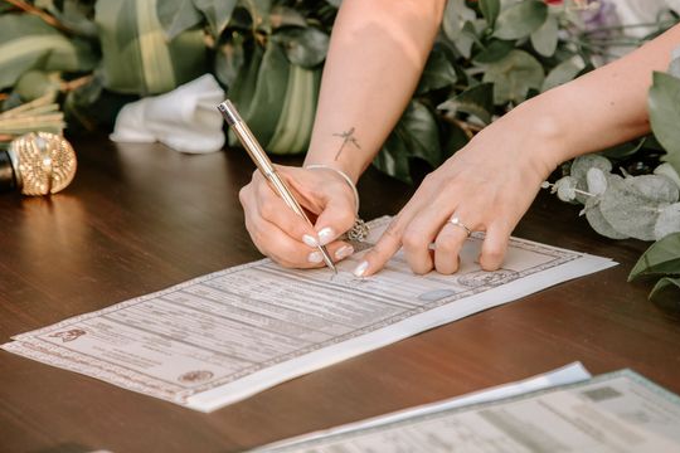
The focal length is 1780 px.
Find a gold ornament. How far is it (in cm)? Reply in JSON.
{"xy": [43, 162], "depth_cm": 131.7}
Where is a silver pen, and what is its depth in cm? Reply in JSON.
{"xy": [266, 166], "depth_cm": 111.1}
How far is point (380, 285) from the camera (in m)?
1.07
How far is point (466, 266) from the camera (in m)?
1.09
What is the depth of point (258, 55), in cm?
141.1
